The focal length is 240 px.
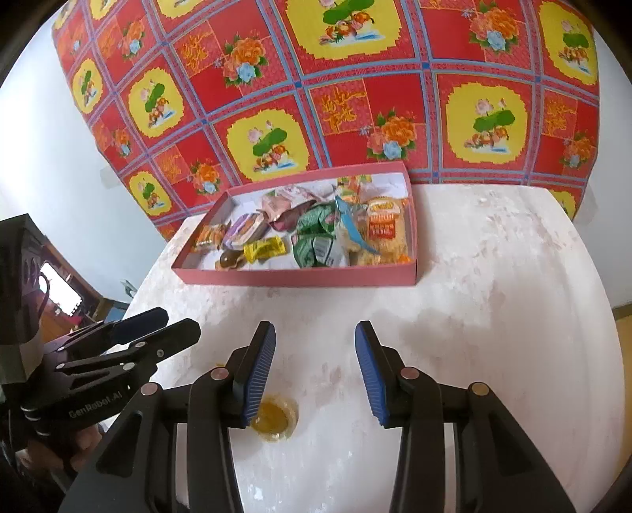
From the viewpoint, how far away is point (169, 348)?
5.00 inches

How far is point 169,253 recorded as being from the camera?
35.7 cm

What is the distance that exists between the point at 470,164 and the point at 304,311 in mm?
276

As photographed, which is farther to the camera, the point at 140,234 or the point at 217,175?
the point at 140,234

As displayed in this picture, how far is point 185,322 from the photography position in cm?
14.3

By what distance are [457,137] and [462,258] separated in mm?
157

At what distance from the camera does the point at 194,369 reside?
0.662 ft

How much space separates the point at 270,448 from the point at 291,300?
0.134 meters

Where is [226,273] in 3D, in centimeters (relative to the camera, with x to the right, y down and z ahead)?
(-9.3, 0.9, 23.8)

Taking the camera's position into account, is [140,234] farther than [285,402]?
Yes

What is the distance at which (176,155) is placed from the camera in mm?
324

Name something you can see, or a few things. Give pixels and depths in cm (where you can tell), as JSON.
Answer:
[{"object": "clear-wrapped amber sweet", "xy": [277, 420]}, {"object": "orange bag", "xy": [385, 231], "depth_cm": 21.6}]

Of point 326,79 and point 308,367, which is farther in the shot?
point 326,79

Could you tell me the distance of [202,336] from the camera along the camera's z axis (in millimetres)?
226

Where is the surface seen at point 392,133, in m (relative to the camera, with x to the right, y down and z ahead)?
(0.092, -0.160, 0.254)

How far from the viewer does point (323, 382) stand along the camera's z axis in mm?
166

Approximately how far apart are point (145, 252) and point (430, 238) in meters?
0.765

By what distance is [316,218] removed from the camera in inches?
9.41
